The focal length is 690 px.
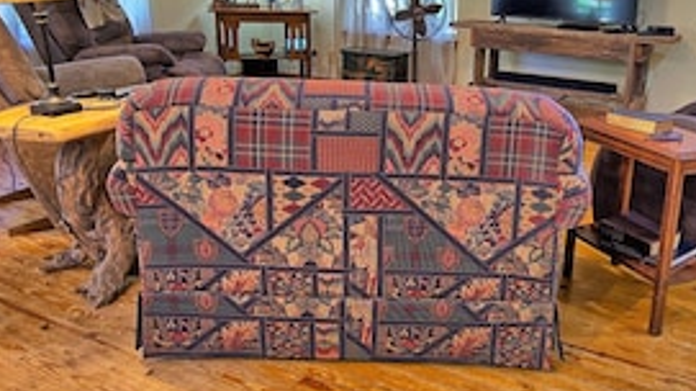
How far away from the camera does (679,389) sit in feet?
6.12

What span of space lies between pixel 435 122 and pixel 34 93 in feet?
6.07

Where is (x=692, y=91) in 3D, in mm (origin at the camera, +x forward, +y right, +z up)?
(4434, 2401, 723)

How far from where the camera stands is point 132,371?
210 cm

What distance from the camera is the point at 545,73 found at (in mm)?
5064

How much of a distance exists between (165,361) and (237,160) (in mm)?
700

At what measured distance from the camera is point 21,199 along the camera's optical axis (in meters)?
3.48

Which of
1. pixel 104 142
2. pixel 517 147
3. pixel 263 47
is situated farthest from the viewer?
pixel 263 47

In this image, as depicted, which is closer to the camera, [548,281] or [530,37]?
[548,281]

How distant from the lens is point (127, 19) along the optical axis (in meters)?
4.89

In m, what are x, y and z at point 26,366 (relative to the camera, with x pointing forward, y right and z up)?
(2.16, -0.89, -0.48)

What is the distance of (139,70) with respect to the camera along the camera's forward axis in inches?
152

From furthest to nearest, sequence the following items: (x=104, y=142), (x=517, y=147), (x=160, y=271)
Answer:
(x=104, y=142) > (x=160, y=271) > (x=517, y=147)

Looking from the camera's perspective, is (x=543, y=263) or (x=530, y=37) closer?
(x=543, y=263)

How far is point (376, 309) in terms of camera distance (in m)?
1.95

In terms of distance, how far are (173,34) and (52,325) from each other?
2956 millimetres

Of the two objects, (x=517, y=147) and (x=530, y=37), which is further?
(x=530, y=37)

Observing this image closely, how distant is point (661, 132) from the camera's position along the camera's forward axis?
6.89 feet

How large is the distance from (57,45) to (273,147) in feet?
10.4

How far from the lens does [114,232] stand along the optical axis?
254 cm

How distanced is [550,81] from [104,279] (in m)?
3.54

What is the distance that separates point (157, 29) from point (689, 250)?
15.5 feet

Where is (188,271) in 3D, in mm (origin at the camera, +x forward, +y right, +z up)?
(1969, -415, -199)
